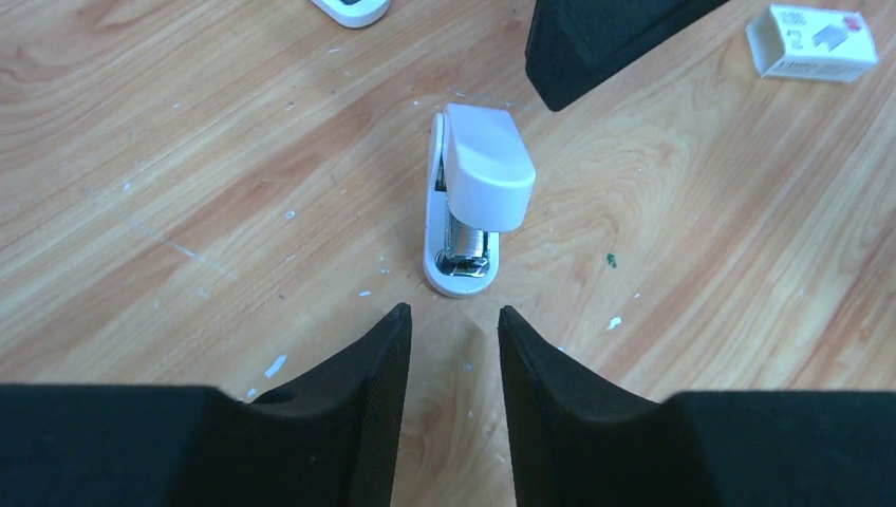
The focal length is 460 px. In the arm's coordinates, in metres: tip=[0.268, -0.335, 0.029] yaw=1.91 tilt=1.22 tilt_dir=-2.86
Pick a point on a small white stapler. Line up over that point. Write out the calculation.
Small white stapler: pixel (480, 180)
Where the gripper would land: (446, 325)
Error right in the picture ≈ -0.001 m
Error up in the picture ≈ 0.026 m
Picture right, in the arm's axes = (cos(yaw), sin(yaw)) = (cos(1.91), sin(1.91)) = (-0.333, 0.943)
Picture up, in the arm's axes = (-sin(yaw), cos(yaw)) = (-0.943, -0.333)
Move = error right · picture right + error up · picture up = -0.001 · (-0.333, 0.943) + 0.026 · (-0.943, -0.333) = (-0.024, -0.010) m
Goal = tip + move = (0.268, -0.335) + (-0.024, -0.010) = (0.244, -0.345) m
Length of the move = √((-0.024)² + (-0.010)²) = 0.026 m
Lined up already (within 0.02 m)? 0.026 ≥ 0.02, so no
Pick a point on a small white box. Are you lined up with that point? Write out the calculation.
Small white box: pixel (810, 42)
Where the gripper would land: (446, 325)
Error right in the picture ≈ 0.170 m
Error up in the picture ≈ 0.142 m
Picture right, in the arm's axes = (cos(yaw), sin(yaw)) = (cos(1.91), sin(1.91)) = (-0.333, 0.943)
Picture up, in the arm's axes = (-sin(yaw), cos(yaw)) = (-0.943, -0.333)
Move = error right · picture right + error up · picture up = 0.170 · (-0.333, 0.943) + 0.142 · (-0.943, -0.333) = (-0.191, 0.113) m
Goal = tip + move = (0.268, -0.335) + (-0.191, 0.113) = (0.077, -0.222) m
Length of the move = √((-0.191)² + 0.113²) = 0.222 m
Lined up (within 0.02 m)? 0.222 ≥ 0.02, so no
